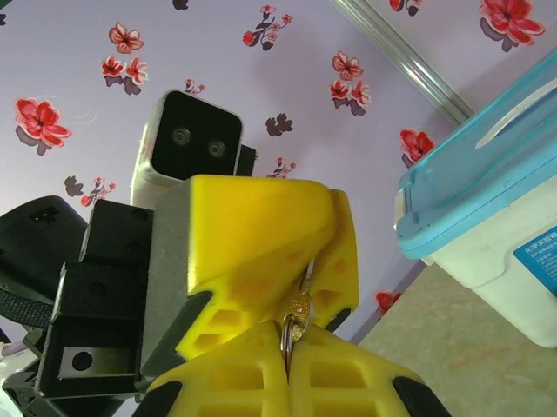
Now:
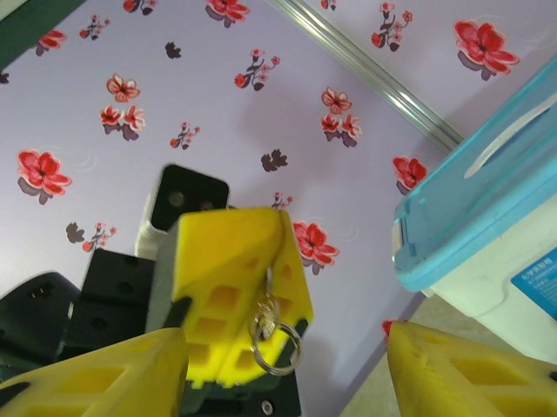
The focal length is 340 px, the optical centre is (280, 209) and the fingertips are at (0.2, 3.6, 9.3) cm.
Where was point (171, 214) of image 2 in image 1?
[175, 153]
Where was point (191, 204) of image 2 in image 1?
[199, 144]
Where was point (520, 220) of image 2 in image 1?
[532, 190]
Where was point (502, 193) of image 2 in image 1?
[515, 162]
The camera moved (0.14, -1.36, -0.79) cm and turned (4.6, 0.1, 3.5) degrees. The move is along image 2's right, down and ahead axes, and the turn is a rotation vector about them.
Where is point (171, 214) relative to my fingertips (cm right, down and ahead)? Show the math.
Match in image 1: (175, 153)
Lens distortion: small
Corrected for the turn = (175, 153) rotated by (-4.6, -0.1, -3.5) degrees = (173, 187)
Shift in y = 187 - 214 = -27 px
Pixels from centre = 187 - 209 = -22 px
Depth = (focal length * move down - pixels from centre * move ahead) / shift = (340 * (-1.36) - (-22) * (-0.79)) / (-27) = (-462.4 - 17.38) / (-27) = -479.78 / (-27) = 17.8 cm
Right of the camera = (x - centre x) * depth / focal length = (171 - 280) * 17.8 / 340 = -5.7 cm
Down from the camera = (y - centre y) * depth / focal length = (214 - 209) * 17.8 / 340 = 0.3 cm
Offset = (right, down, depth) - fingertips = (-5.7, 0.3, 17.8) - (0.2, 3.6, 9.3) = (-5.9, -3.3, 8.5) cm
Between the fingers? no
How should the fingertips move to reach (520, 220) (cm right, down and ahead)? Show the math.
Match in image 1: (532, 190)
Lens distortion: small
Corrected for the turn = (532, 190) rotated by (-4.6, -0.1, -3.5) degrees = (530, 202)
Shift in y = 202 - 220 = -18 px
Pixels from centre = 202 - 209 = -7 px
Depth = (focal length * move down - pixels from centre * move ahead) / shift = (340 * (-1.36) - (-7) * (-0.79)) / (-18) = (-462.4 - 5.53) / (-18) = -467.93 / (-18) = 26.0 cm
Right of the camera ~ 18.6 cm
Down from the camera ~ 0.9 cm
Offset = (right, down, depth) - fingertips = (18.6, 0.9, 26.0) - (0.2, 3.6, 9.3) = (18.4, -2.7, 16.7) cm
Between the fingers? no
